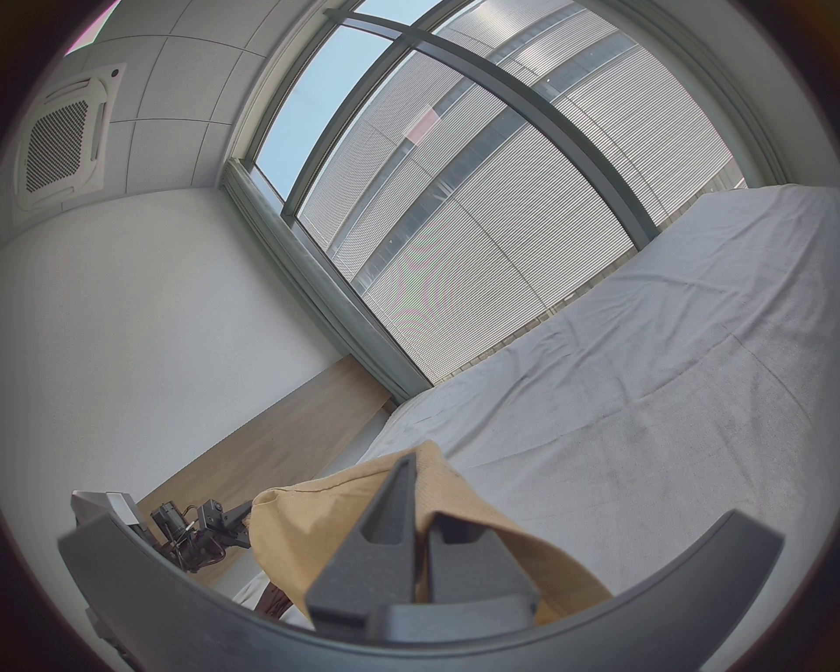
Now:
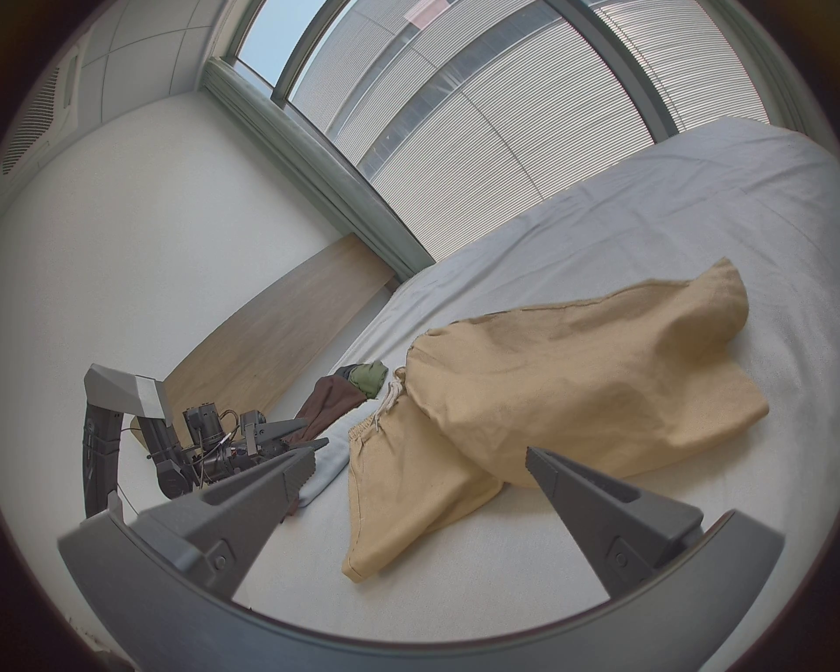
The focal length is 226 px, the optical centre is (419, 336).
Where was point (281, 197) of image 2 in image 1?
[284, 314]
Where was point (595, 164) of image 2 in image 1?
[579, 281]
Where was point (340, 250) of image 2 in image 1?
[338, 373]
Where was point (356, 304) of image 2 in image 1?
[351, 430]
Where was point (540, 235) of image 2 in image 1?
[527, 392]
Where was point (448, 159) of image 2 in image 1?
[439, 289]
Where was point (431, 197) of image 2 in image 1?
[424, 324]
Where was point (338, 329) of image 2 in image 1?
[332, 457]
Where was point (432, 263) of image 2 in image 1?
[427, 387]
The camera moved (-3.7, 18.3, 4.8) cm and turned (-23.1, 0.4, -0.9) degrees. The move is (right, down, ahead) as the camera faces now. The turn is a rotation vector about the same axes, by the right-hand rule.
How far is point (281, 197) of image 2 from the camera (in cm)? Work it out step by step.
Match in image 1: (284, 314)
Lens distortion: too large to triangulate
Estimated depth ≈ 114.3 cm
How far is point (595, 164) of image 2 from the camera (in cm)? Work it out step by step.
Match in image 1: (579, 281)
Lens distortion: too large to triangulate
Estimated depth ≈ 68.4 cm
